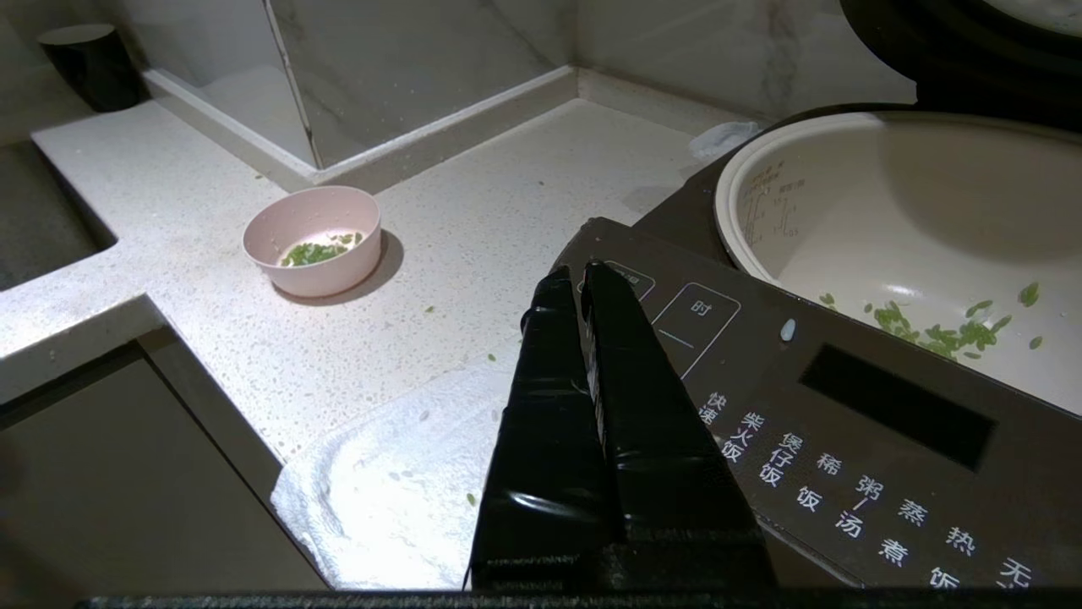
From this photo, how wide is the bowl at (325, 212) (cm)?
Somewhere near 11.4 cm.
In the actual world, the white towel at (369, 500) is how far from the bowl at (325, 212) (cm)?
Around 30.5 cm, point to point.
